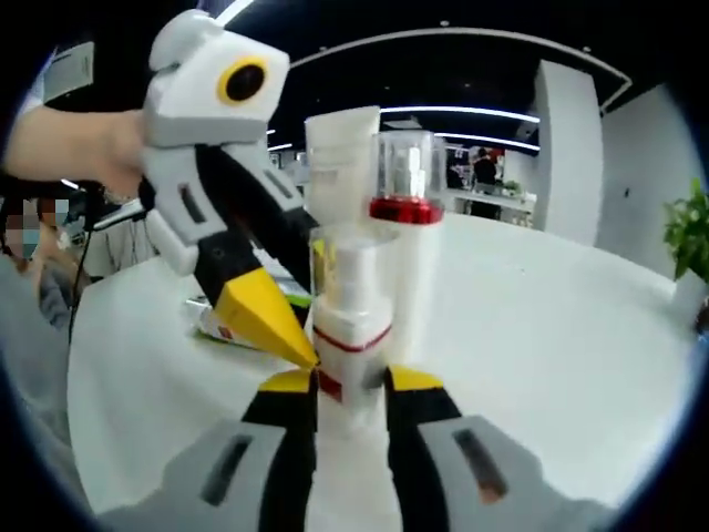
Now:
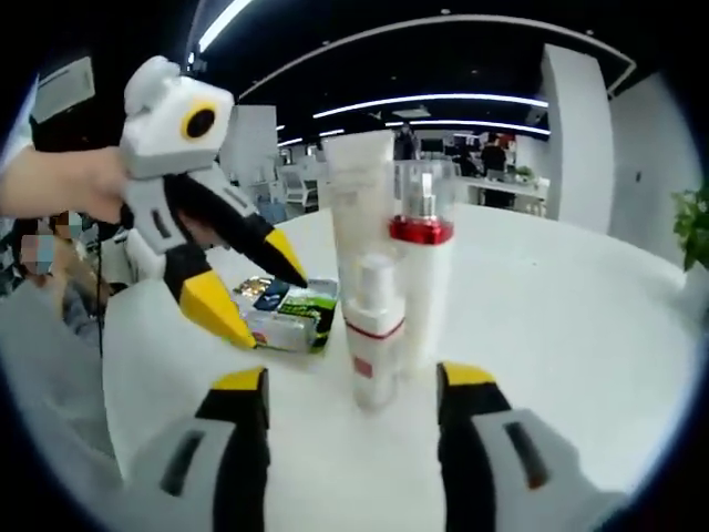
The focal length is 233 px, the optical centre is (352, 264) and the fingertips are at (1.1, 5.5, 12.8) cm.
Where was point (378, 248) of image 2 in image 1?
[358, 229]
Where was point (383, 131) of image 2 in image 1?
[370, 107]
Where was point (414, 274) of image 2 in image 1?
[398, 258]
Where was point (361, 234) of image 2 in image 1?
[340, 215]
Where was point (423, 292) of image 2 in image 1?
[408, 280]
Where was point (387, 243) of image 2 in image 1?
[368, 223]
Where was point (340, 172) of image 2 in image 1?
[322, 149]
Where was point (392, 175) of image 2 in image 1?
[377, 149]
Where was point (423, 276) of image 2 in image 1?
[407, 260]
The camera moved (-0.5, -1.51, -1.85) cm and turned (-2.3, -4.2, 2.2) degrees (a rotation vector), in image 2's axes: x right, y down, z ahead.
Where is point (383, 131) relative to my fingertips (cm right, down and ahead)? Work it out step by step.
Same point in image 1: (370, 107)
Lens distortion: too large to triangulate
Depth ≈ 13.5 cm
Right of the camera ≈ 2.1 cm
Down from the camera ≈ -8.8 cm
Offset = (right, down, depth) - fingertips = (2.1, -8.8, 13.5) - (1.1, 5.5, 12.8) = (1.0, -14.3, 0.7) cm
Would the fingertips close on that exact spot? no
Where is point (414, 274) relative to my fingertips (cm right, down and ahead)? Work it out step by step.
Same point in image 1: (398, 258)
Lens distortion: small
Corrected for the turn = (398, 258) rotated by (2.3, 4.2, -2.2) degrees = (416, 246)
Disparity in y = 246 - 274 = -28 px
Pixels from centre = 246 - 264 = -18 px
Depth = (focal length * move down - pixels from centre * move ahead) / disparity = (233 * (-1.51) - (-18) * (-1.85)) / (-28) = (-351.83 - 33.3) / (-28) = -385.13 / (-28) = 13.8 cm
Right of the camera = (x - centre x) * depth / focal length = (414 - 352) * 13.8 / 233 = 3.7 cm
Down from the camera = (y - centre y) * depth / focal length = (274 - 264) * 13.8 / 233 = 0.6 cm
Offset = (right, down, depth) - fingertips = (3.7, 0.6, 13.8) - (1.1, 5.5, 12.8) = (2.6, -4.9, 1.0) cm
Would the fingertips close on that exact spot? no
